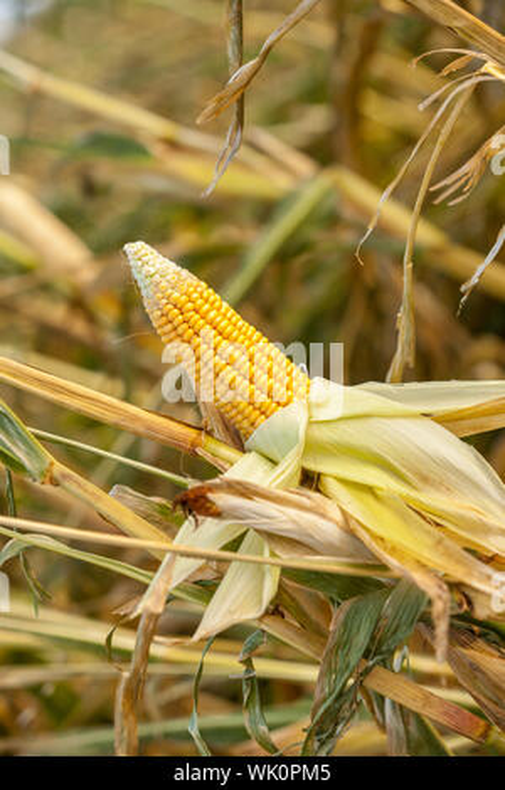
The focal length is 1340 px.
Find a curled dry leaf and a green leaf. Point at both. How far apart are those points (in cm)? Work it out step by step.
Curled dry leaf: at (280, 515), depth ≈ 73.4 cm
Green leaf: at (352, 647), depth ≈ 77.1 cm
Difference across the image ≈ 9.0 cm
Depth difference = 77.1 - 73.4 = 3.7 cm
Straight-line distance = √(difference across the image² + depth difference²) = √(9.0² + 3.7²) = 9.7 cm
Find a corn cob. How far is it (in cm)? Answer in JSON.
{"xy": [216, 343], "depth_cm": 79.4}
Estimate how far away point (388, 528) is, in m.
0.754
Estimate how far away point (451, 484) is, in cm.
77.9
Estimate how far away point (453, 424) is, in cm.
81.9
